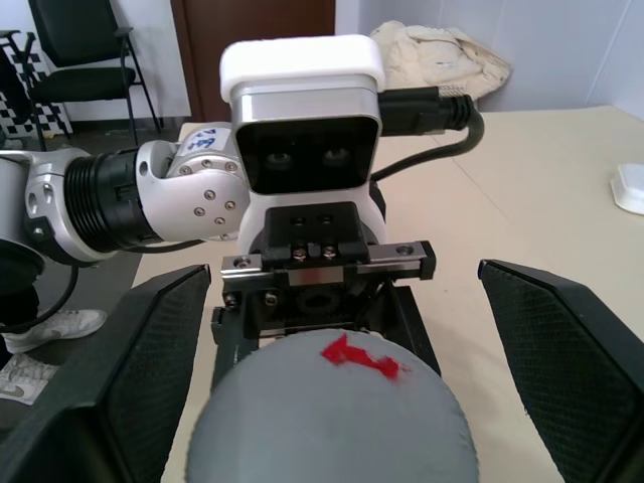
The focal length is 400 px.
the spot at (258, 276) observed depth: 0.132 m
the spot at (298, 396) vs the spot at (230, 346) farther: the spot at (230, 346)
depth to the spot at (534, 415): 0.079 m
less depth (the spot at (282, 282) vs the spot at (140, 231)): the spot at (282, 282)
depth of the spot at (371, 294): 0.147 m
